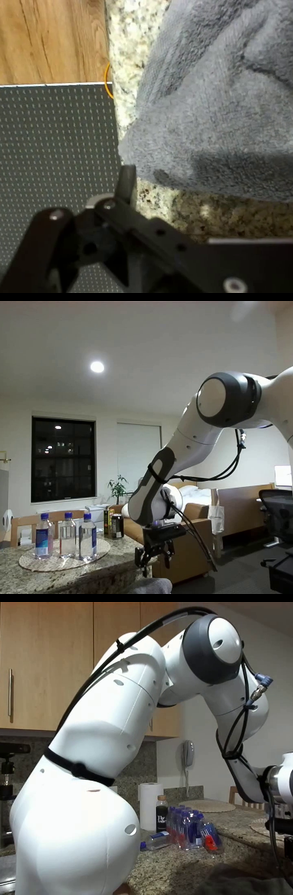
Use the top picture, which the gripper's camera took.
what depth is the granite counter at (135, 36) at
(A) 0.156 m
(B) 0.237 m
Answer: (B) 0.237 m
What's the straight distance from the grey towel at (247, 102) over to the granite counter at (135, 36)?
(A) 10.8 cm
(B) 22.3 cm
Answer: (A) 10.8 cm
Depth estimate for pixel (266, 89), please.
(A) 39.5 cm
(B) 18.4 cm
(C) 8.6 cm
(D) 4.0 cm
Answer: (B) 18.4 cm
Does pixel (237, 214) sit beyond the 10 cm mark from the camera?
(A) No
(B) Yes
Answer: (B) Yes
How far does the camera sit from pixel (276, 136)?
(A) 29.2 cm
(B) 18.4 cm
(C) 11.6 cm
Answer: (B) 18.4 cm
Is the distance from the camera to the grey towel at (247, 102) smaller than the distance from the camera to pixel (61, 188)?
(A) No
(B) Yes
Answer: (B) Yes
